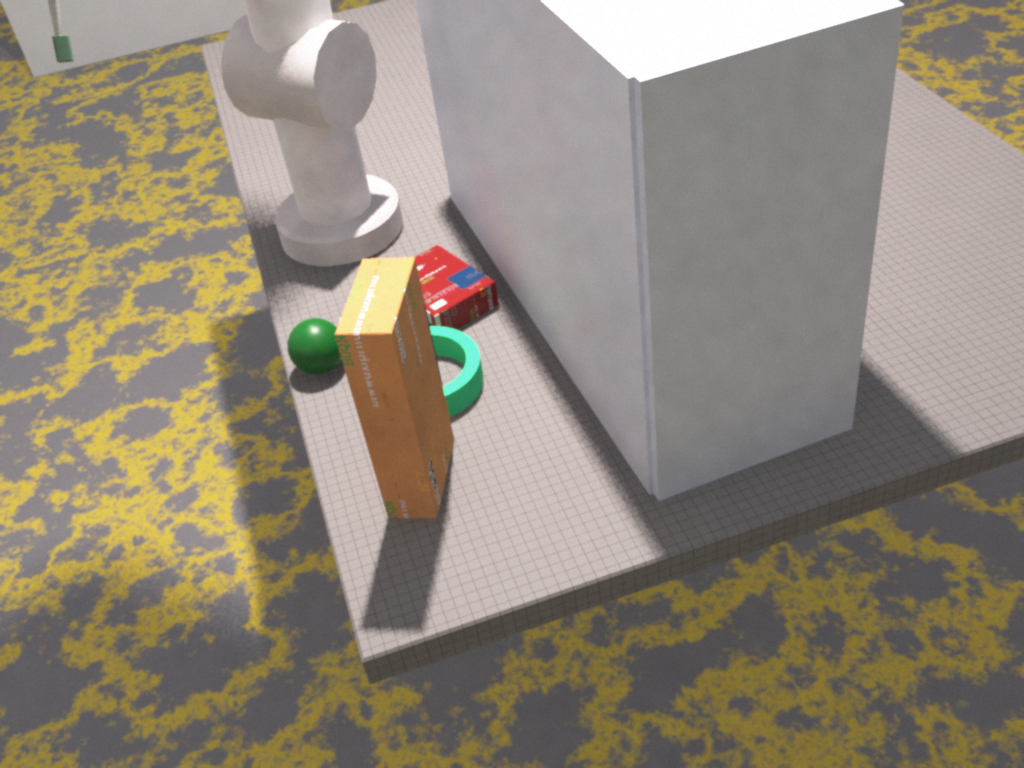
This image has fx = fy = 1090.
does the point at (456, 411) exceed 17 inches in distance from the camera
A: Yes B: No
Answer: A
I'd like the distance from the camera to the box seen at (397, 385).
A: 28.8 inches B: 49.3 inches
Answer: A
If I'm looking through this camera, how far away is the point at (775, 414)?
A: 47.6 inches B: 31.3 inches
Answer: B
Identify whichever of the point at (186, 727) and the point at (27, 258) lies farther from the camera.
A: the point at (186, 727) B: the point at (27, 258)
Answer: B
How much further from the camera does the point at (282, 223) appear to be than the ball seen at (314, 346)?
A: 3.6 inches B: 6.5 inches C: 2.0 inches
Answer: B
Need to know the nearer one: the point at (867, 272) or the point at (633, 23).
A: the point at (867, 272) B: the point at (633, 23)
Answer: B
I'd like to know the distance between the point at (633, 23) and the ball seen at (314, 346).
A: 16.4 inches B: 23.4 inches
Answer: A
